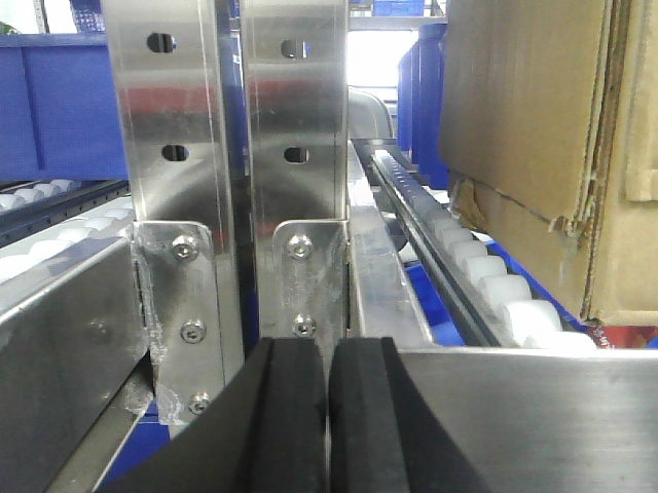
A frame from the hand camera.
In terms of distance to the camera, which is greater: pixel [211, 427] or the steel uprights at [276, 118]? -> The steel uprights at [276, 118].
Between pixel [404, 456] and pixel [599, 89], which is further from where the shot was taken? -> Pixel [599, 89].
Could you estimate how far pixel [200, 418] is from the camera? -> 7.7 centimeters.
